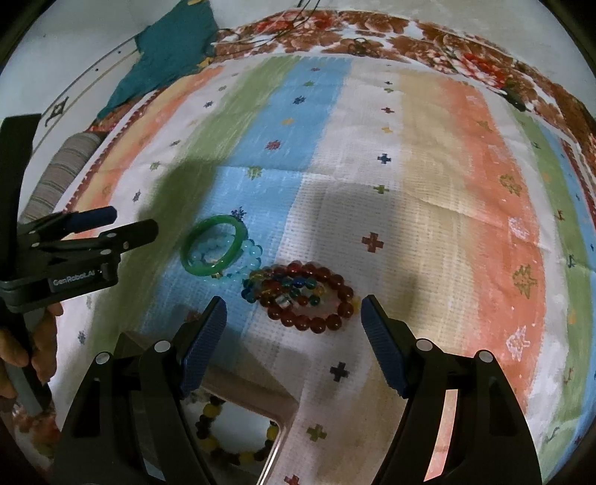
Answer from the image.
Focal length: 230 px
Pixel <374, 235> — depth in inches? A rough figure will do.
Roughly 8 inches.

camera to pixel <240, 138> distance pls
Answer in inches. A rough figure will do.
Around 12 inches.

Please report the distance between the lens and pixel <464, 87>. Answer in inches. A rough figure will do.
12 inches or so.

